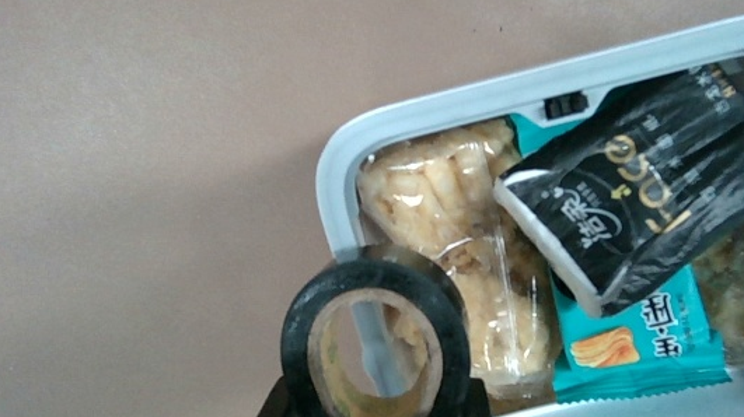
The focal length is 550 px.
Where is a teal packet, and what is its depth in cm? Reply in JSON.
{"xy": [659, 346], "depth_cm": 18.9}
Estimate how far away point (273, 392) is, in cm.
14.8
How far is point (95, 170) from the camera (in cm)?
27.1
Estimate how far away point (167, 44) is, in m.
0.255
